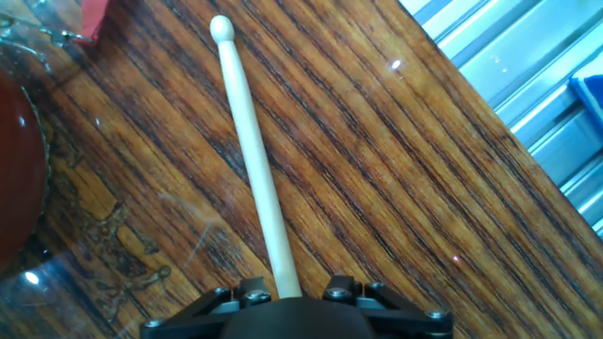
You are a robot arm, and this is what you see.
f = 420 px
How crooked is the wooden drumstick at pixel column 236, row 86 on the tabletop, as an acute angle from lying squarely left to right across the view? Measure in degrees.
76°.
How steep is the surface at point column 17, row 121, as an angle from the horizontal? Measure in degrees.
90°.
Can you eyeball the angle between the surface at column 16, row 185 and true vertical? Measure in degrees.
4°.
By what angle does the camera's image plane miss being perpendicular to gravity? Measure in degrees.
6°.
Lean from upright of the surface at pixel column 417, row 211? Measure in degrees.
90°.
